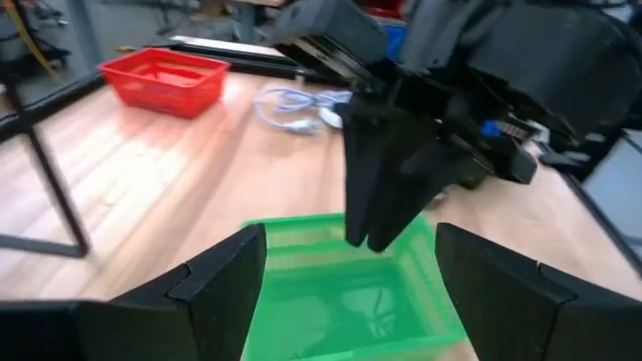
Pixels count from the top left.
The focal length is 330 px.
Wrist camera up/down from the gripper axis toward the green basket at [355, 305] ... down
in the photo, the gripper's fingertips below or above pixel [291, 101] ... below
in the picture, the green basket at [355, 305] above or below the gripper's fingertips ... below
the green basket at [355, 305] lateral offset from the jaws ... right by 1.6 cm
